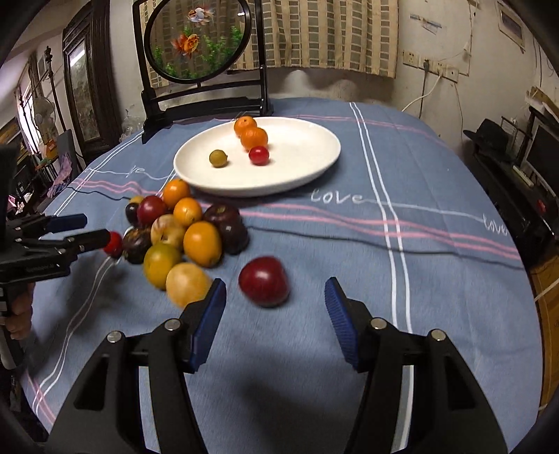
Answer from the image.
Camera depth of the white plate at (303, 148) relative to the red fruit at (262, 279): farther.
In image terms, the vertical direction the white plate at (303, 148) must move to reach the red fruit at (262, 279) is down.
